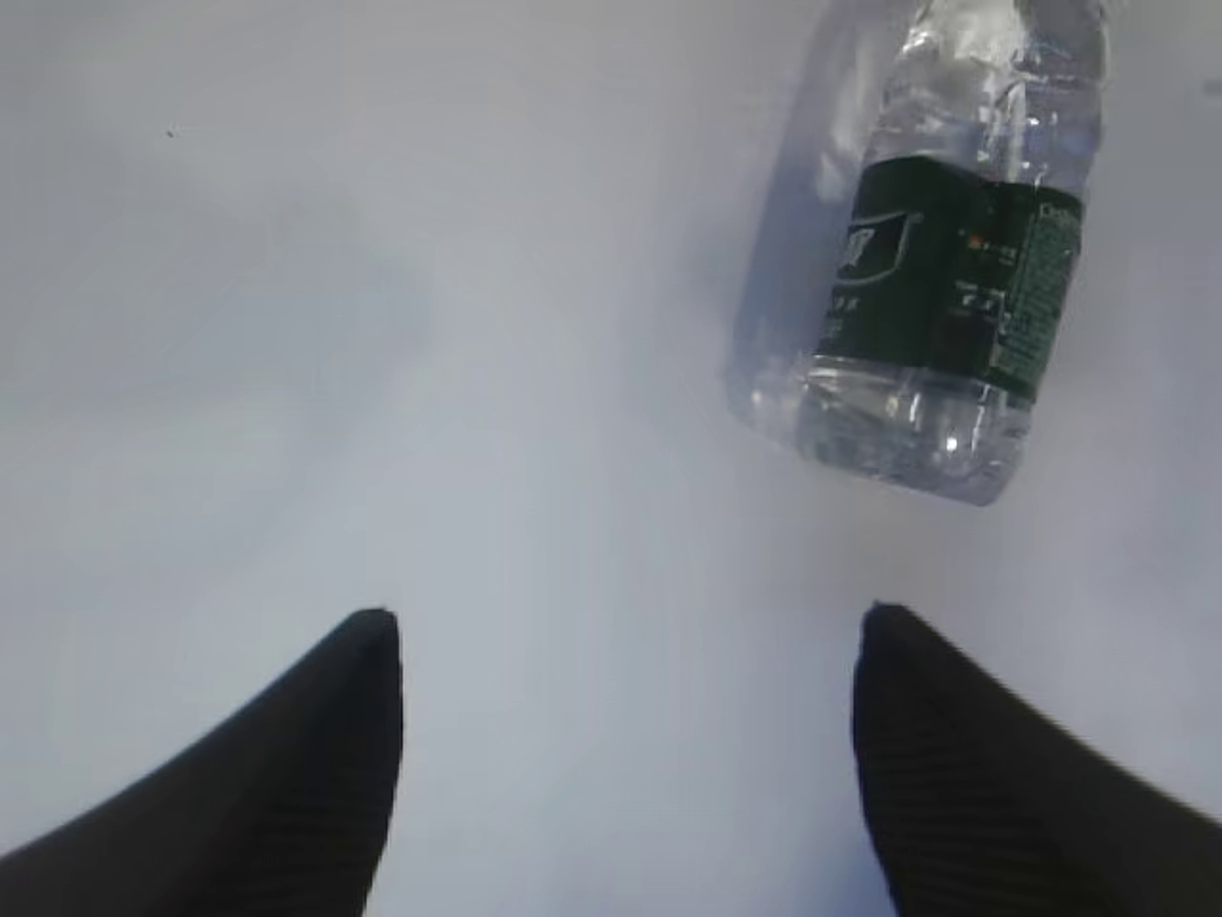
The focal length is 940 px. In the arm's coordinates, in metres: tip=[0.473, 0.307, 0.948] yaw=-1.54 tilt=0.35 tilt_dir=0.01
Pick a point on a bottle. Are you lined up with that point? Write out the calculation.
Bottle: at (923, 371)
Spot straight below the gripper: (615, 521)
Offset right in the picture ≈ 0.076 m
Offset up in the picture ≈ 0.046 m
Picture right, in the arm's axes = (cos(yaw), sin(yaw)) = (cos(-1.54), sin(-1.54)) = (0.031, -1.000)
Picture up, in the arm's axes = (-sin(yaw), cos(yaw)) = (1.000, 0.031)
Move = offset right × picture right + offset up × picture up = 0.076 × (0.031, -1.000) + 0.046 × (1.000, 0.031) = (0.048, -0.075) m
New position = tip + move = (0.473, 0.307) + (0.048, -0.075) = (0.521, 0.232) m
Distance to move = √(0.048² + (-0.075)²) = 0.089 m
Lined up (within 0.02 m)? 0.089 ≥ 0.02, so no
